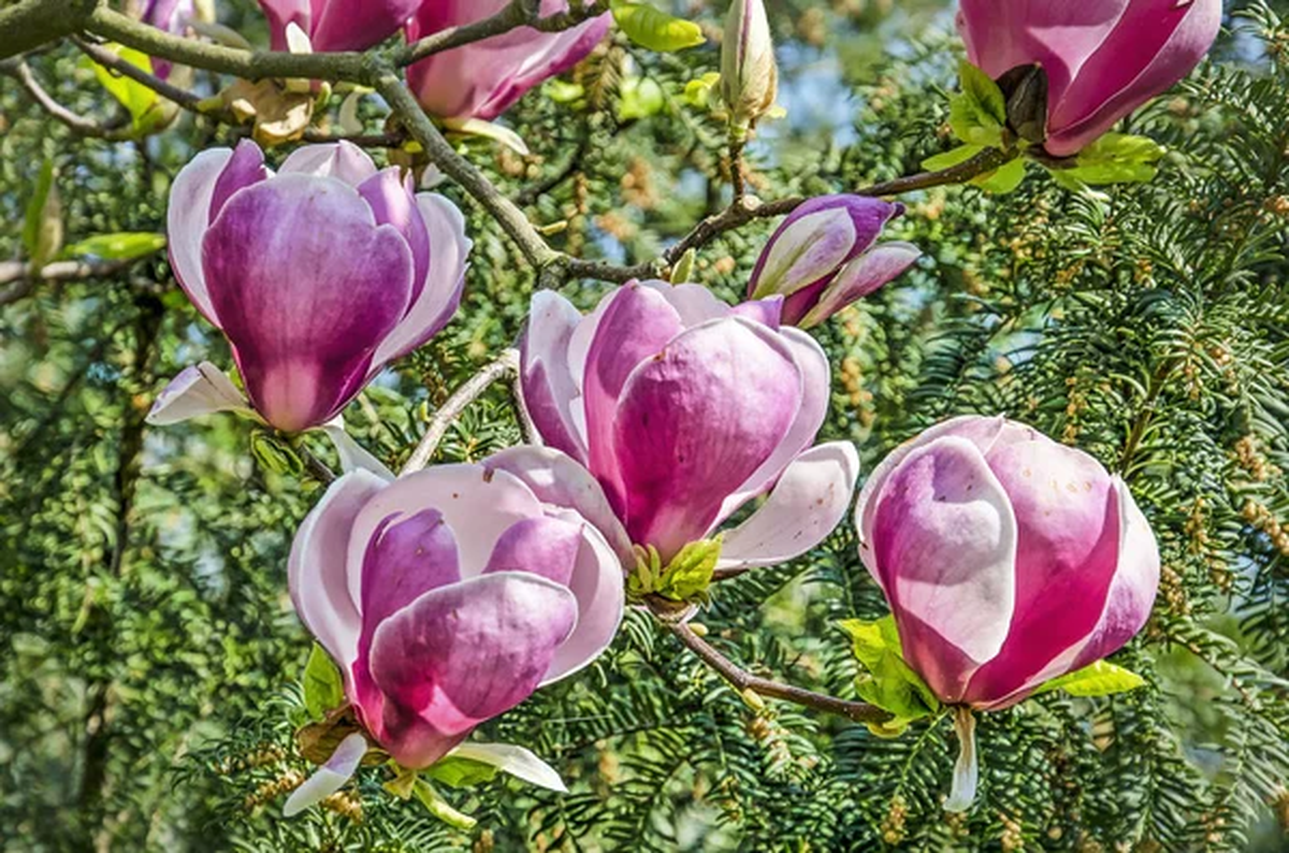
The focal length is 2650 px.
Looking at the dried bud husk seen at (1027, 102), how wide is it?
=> My estimate is 1.2 cm.
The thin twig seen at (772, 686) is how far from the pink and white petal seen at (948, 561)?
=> approx 5.9 cm
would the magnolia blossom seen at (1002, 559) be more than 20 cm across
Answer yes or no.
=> No
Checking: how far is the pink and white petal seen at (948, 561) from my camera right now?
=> Looks like 68.6 cm.
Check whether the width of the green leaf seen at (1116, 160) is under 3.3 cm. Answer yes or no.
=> Yes
